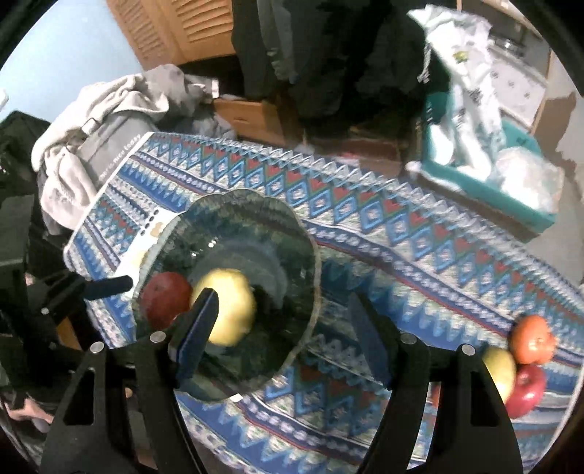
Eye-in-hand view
Euclidean distance point [277, 312] to the patterned tablecloth located at [419, 255] = 17.2 centimetres.
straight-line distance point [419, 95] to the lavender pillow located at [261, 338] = Lavender pillow not found.
